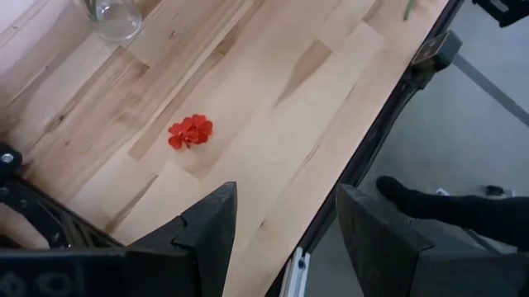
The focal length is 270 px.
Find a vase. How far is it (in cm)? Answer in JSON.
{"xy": [114, 15], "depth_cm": 31.9}
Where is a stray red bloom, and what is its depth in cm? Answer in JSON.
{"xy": [192, 132], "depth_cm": 31.4}
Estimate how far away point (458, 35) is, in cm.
146.0
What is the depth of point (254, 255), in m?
0.322
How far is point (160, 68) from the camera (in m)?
0.323
